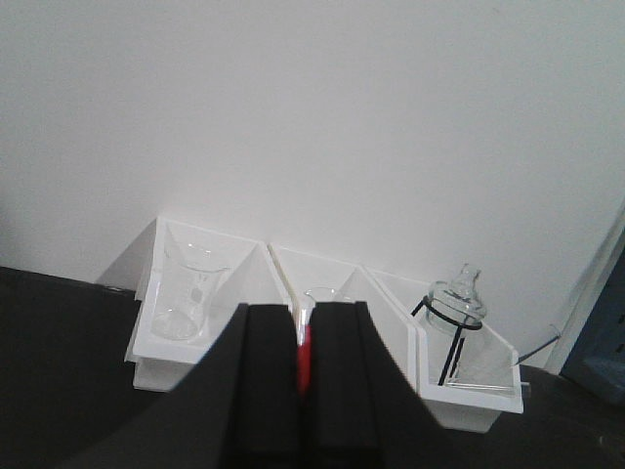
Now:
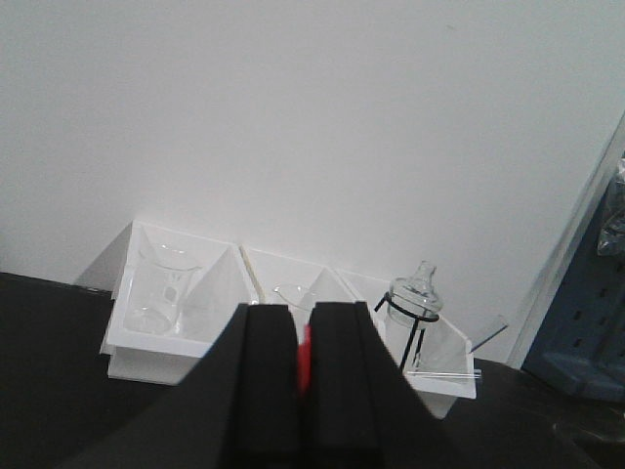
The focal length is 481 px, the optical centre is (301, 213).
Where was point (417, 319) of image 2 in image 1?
[459, 326]
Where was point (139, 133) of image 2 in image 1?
[164, 125]
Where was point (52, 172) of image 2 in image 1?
[73, 166]
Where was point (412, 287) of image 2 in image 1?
[454, 292]
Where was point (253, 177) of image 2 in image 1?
[283, 172]
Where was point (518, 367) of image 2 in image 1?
[556, 373]
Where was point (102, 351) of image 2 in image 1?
[127, 358]
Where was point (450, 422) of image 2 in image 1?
[492, 437]
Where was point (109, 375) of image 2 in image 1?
[135, 386]
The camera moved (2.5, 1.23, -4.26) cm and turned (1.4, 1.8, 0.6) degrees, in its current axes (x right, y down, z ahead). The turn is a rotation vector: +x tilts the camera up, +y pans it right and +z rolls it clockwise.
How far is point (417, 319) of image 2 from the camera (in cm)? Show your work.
In image 1: (459, 326)
Lens distortion: small
Without the rotation = (459, 326) rotated by (-1.4, -1.8, -0.6) degrees = (445, 336)
Disparity in x = 445 - 417 = 28 px
Pixels from centre = 445 - 301 = 144 px
Depth = (focal length × move right - pixels from centre × move ahead) / disparity = (481 × 2.5 - 144 × (-4.26)) / 28 = (1202.5 - (-613.44)) / 28 = 1815.94 / 28 = 64.9 cm
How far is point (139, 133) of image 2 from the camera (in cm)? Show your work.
In image 1: (164, 125)
Lens distortion: small
Without the rotation = (164, 125) rotated by (-1.4, -1.8, -0.6) degrees = (147, 138)
Disparity in x = 147 - 139 = 8 px, too small to triangulate
Depth ≈ 65.0 cm
